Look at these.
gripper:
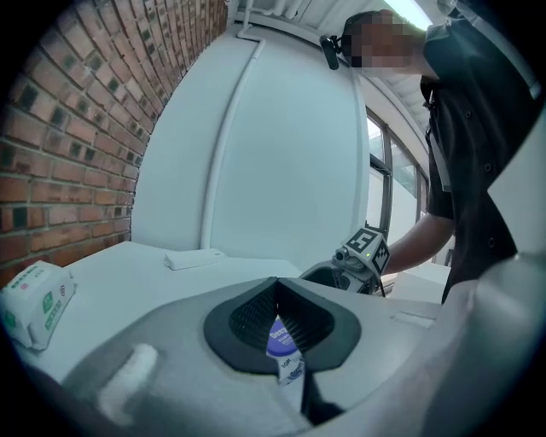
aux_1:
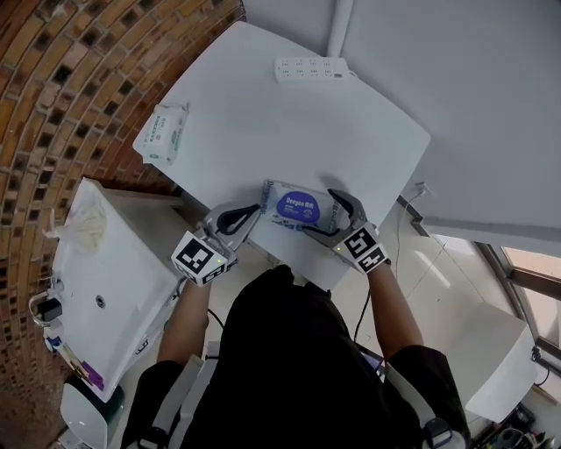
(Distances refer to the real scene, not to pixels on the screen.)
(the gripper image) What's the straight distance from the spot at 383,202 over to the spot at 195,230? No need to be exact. 2.02 meters
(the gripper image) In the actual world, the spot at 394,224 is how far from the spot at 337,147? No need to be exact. 1.61 meters
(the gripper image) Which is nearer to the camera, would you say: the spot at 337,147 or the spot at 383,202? the spot at 337,147
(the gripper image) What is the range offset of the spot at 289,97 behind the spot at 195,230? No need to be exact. 0.12 meters
